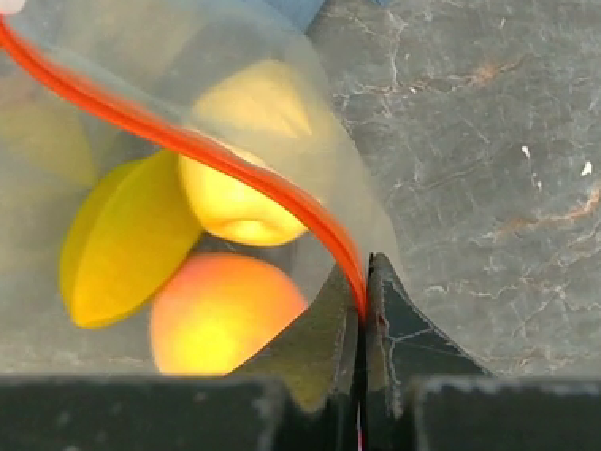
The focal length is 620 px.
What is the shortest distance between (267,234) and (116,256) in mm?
68

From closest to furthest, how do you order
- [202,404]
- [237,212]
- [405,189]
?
[202,404] < [237,212] < [405,189]

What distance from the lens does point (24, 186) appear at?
349mm

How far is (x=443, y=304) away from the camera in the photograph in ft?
1.255

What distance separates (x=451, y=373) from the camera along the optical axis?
0.079m

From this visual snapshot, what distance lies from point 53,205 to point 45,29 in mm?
95

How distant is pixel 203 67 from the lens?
352 mm

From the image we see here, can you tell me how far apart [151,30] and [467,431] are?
35.5 cm

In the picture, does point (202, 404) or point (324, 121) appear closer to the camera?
point (202, 404)

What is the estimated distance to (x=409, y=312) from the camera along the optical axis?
106 mm

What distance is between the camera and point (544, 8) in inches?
15.45

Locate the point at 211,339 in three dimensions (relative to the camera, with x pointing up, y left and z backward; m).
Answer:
(-0.050, 0.039, -0.287)

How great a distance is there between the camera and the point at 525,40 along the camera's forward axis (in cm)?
39.0

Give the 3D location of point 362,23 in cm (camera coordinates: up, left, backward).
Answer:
(12.5, -3.8, -37.5)

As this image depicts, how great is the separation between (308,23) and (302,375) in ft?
0.991

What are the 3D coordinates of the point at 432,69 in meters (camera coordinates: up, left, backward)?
(0.099, -0.083, -0.381)

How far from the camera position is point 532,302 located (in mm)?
391

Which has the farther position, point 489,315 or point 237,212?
point 489,315

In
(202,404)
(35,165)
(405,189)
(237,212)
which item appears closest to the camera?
(202,404)

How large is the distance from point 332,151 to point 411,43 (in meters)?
0.087

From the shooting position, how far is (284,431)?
0.040 meters

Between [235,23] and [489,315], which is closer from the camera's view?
[235,23]

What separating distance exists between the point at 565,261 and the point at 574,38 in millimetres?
151
